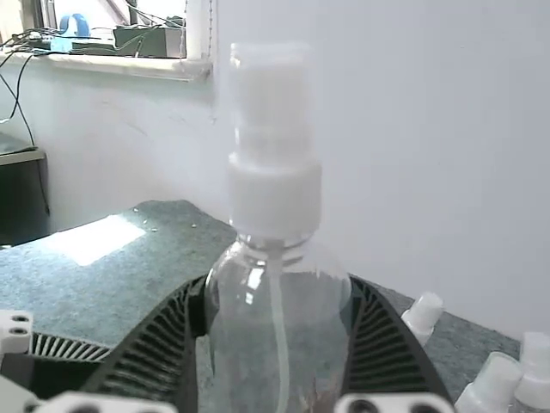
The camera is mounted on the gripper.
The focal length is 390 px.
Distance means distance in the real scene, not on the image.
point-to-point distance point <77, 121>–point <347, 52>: 72 cm
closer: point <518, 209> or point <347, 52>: point <518, 209>
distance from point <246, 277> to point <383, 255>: 44 cm
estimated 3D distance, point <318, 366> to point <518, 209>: 37 cm
